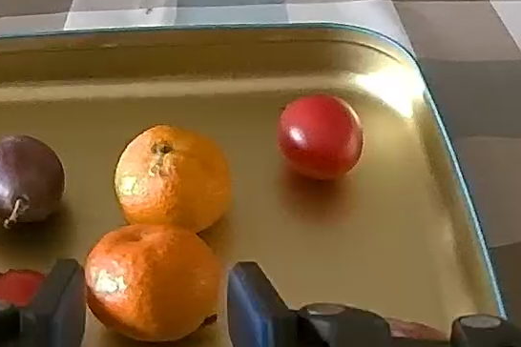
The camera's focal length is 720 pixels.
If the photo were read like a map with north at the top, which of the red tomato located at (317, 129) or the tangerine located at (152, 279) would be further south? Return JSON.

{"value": "the tangerine"}

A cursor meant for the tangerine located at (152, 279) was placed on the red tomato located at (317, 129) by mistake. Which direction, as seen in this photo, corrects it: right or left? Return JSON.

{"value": "left"}

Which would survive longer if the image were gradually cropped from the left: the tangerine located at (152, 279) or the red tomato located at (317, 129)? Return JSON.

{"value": "the red tomato"}

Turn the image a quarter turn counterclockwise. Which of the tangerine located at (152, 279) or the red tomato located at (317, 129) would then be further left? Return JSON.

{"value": "the red tomato"}

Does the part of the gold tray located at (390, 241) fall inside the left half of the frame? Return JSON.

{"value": "no"}

